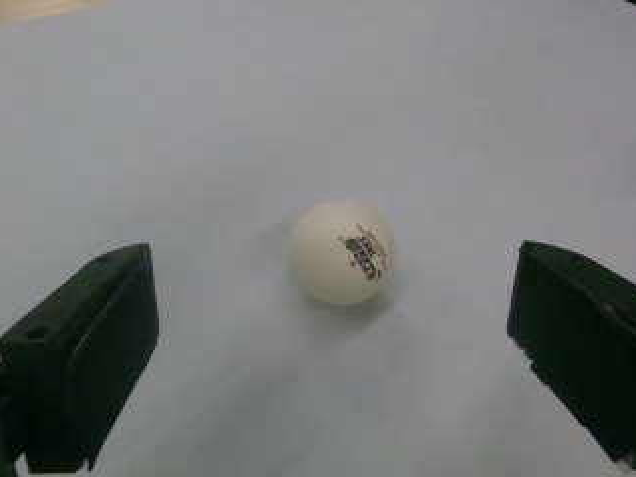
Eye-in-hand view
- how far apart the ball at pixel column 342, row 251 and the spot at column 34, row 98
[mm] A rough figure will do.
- About 193mm
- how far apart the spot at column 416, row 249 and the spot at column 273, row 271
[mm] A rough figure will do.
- About 66mm
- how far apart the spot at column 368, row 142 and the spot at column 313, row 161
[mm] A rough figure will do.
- About 36mm
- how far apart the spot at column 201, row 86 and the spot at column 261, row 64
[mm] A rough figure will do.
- About 43mm
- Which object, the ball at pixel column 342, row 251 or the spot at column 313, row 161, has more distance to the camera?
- The spot at column 313, row 161
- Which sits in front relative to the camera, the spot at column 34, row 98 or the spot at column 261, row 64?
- The spot at column 34, row 98
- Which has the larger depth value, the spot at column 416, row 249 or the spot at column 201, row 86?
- The spot at column 201, row 86
